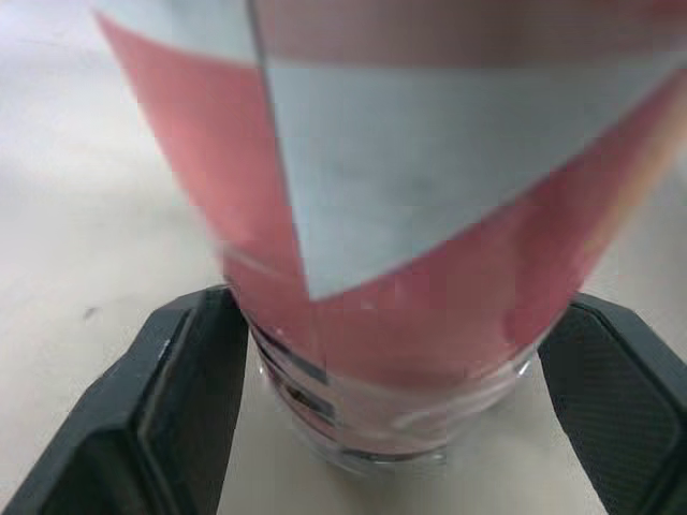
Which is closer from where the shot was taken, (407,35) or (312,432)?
(407,35)

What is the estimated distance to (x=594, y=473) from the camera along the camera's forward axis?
0.073 meters

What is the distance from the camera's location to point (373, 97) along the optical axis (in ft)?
0.223

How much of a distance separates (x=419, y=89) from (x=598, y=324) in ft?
0.167

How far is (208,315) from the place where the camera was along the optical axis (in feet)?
0.236

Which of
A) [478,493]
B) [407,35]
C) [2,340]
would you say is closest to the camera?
[407,35]

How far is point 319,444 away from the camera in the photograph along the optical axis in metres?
0.085

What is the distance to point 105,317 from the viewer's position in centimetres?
11.4

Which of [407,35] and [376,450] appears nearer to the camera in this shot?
[407,35]

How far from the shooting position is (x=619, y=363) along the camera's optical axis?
2.63 inches

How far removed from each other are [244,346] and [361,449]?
3.1cm

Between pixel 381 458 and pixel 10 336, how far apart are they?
0.104 m

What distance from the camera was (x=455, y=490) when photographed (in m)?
0.083

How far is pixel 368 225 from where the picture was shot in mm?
68

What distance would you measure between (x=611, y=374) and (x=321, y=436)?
0.174ft

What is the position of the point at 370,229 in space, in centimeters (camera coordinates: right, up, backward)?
(0.4, 0.5, -6.8)

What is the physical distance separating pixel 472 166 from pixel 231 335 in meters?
0.052

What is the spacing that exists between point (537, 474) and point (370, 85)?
0.081m

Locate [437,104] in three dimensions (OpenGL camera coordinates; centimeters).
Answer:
(1.5, 2.5, -6.9)

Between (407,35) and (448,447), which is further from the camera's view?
(448,447)

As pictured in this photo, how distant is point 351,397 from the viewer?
72mm

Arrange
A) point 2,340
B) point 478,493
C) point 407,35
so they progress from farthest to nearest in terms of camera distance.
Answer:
1. point 2,340
2. point 478,493
3. point 407,35

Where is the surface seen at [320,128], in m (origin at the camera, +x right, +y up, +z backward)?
(-0.004, 0.021, -0.069)
